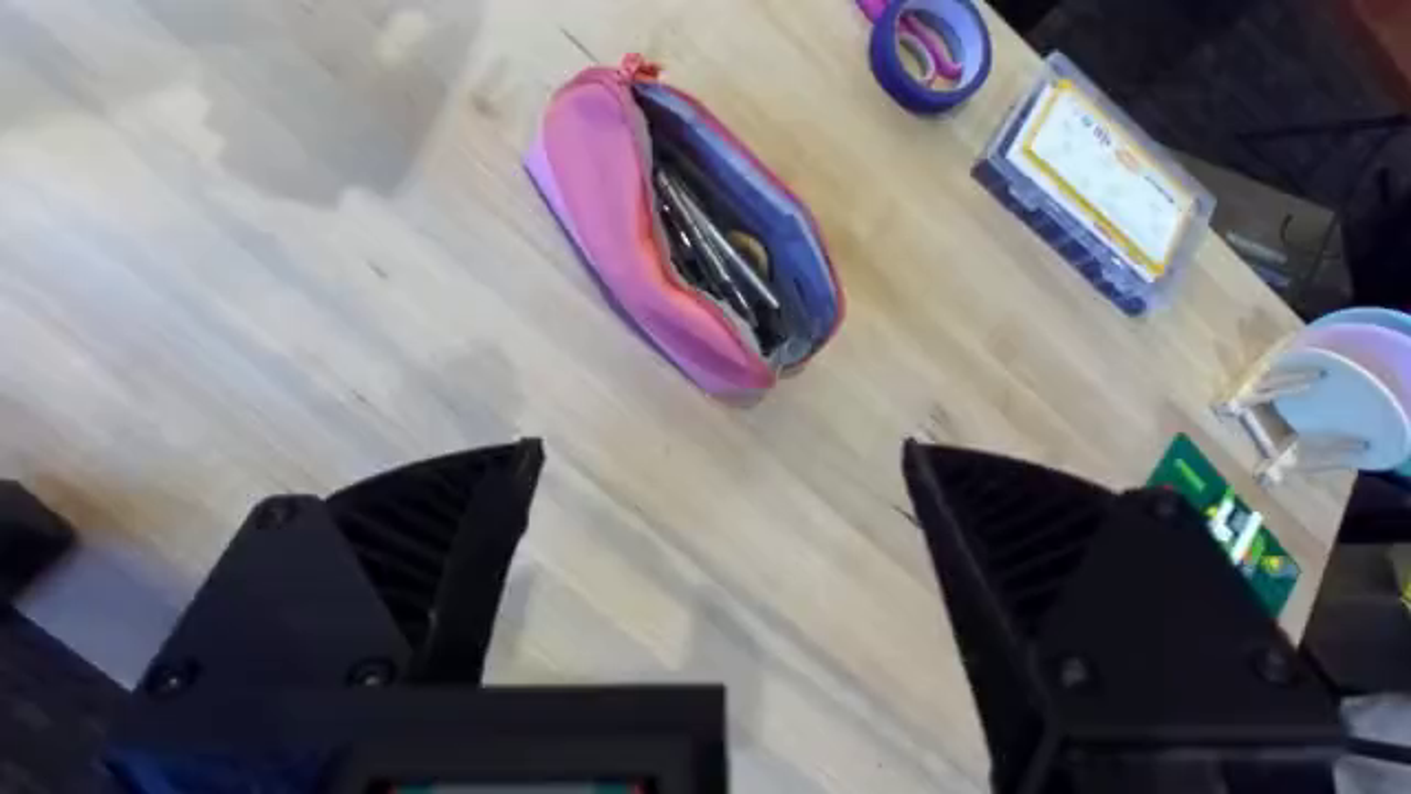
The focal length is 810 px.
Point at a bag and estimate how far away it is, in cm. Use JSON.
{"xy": [688, 228], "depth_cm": 51.5}
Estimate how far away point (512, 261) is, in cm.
50.5
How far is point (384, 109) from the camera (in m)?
0.499
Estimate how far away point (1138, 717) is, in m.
0.104
